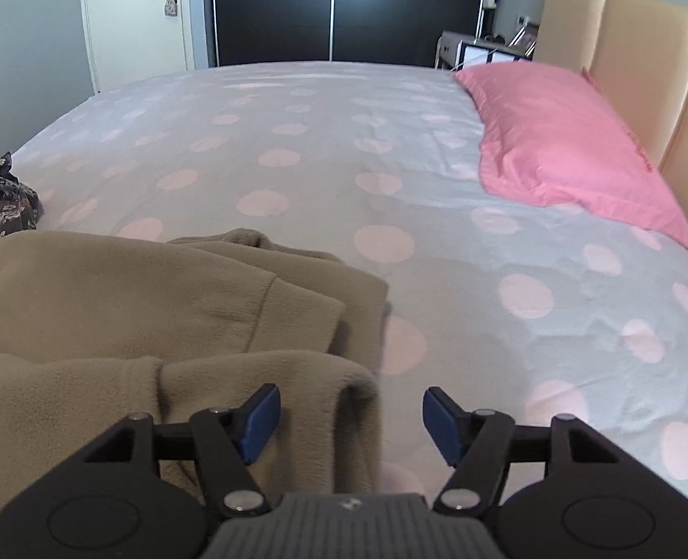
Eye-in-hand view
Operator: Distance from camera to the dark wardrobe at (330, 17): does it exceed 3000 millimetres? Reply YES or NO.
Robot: NO.
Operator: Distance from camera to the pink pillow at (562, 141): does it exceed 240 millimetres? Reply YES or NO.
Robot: YES.
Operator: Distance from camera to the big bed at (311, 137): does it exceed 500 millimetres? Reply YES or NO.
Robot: YES.
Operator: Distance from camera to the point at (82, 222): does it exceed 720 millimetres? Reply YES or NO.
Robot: NO.
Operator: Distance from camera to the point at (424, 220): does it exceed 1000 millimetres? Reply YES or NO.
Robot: NO.
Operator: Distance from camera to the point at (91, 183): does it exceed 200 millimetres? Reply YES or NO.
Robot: YES.
